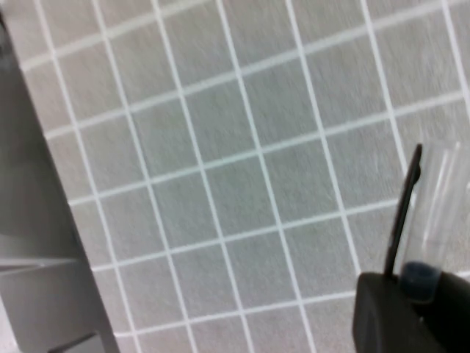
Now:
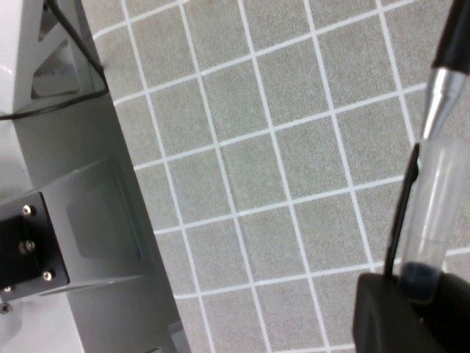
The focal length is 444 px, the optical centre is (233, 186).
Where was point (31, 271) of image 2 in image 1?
out of view
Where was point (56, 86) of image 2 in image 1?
out of view
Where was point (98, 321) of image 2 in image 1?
[29, 304]
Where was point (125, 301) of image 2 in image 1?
[59, 283]
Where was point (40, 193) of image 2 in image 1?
out of view
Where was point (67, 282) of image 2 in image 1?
out of view
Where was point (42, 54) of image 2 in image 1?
out of view
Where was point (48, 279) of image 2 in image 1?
out of view
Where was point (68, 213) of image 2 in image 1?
out of view
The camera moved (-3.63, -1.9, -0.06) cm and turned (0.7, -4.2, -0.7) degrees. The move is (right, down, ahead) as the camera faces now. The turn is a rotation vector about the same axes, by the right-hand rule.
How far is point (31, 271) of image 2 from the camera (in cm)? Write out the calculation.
Match in image 1: out of view, so can't triangulate
Depth ≈ 34.7 cm
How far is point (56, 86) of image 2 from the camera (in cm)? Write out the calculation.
Match in image 1: out of view, so can't triangulate
Depth ≈ 48.9 cm
